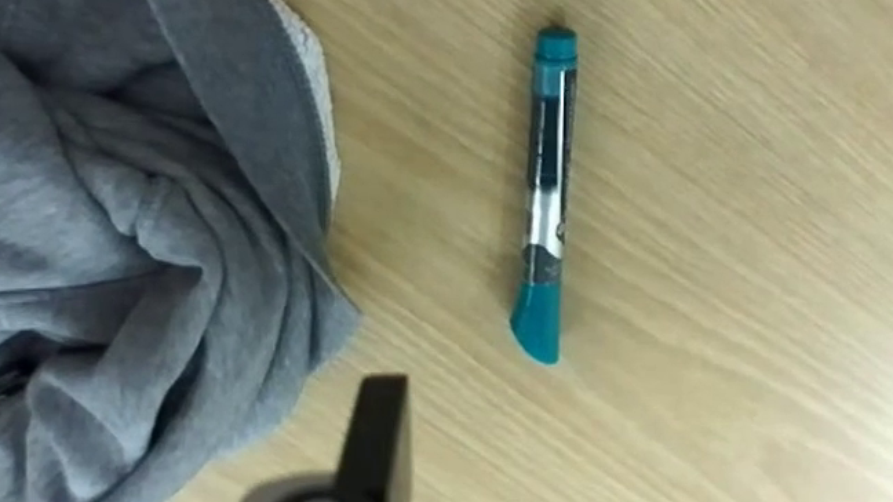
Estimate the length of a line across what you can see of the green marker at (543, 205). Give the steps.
Actual size ~ 13.1 cm
Edges: (533, 357), (555, 26)
Size in the image = sqrt((555 - 533)**2 + (357 - 26)**2) = 332 px
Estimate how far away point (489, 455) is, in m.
0.455
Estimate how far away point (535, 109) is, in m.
0.366
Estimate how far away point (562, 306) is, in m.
0.417
